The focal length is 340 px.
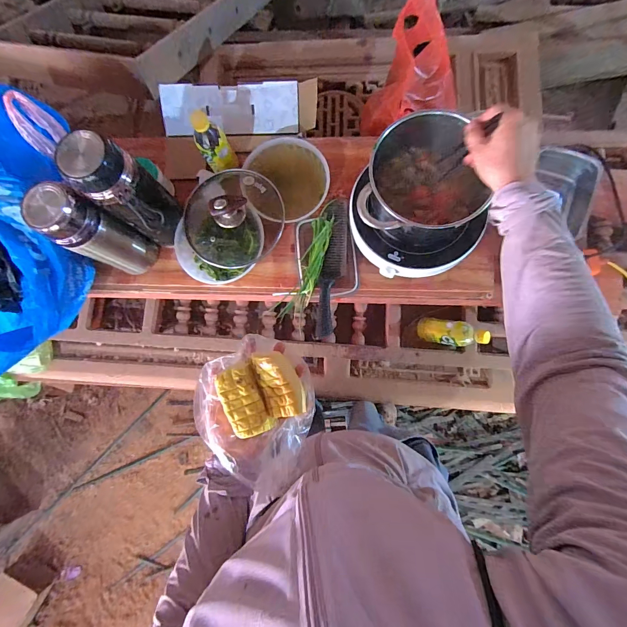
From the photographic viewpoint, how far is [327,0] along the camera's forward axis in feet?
5.063

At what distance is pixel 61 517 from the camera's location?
54.79 inches

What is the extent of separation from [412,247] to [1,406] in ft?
5.945

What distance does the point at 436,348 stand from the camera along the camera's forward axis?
0.896 meters

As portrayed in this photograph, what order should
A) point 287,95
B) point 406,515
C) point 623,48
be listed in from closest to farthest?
point 406,515 → point 287,95 → point 623,48

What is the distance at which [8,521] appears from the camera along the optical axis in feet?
4.432

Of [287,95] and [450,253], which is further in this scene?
[287,95]

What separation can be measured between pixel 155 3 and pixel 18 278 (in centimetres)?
124.4

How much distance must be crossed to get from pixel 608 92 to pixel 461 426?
1.516 m

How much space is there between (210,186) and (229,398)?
1.586 ft

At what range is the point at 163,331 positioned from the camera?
0.935 meters

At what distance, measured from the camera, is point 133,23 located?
1.243 meters

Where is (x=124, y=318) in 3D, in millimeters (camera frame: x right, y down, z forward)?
(-562, 14, 1006)

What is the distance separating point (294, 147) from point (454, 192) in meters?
0.339

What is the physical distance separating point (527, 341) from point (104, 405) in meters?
1.607

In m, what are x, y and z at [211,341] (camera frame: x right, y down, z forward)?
(-0.273, 0.076, 0.907)

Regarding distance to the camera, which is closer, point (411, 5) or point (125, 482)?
point (411, 5)

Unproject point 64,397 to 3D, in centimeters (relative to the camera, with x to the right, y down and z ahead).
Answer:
(-107.2, 36.3, 145.4)

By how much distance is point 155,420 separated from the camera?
143.6 centimetres

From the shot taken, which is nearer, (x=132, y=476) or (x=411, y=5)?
(x=411, y=5)

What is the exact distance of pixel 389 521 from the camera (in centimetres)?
27.8

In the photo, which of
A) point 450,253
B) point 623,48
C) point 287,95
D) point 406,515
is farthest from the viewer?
point 623,48

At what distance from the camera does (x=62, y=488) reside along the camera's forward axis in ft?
4.663
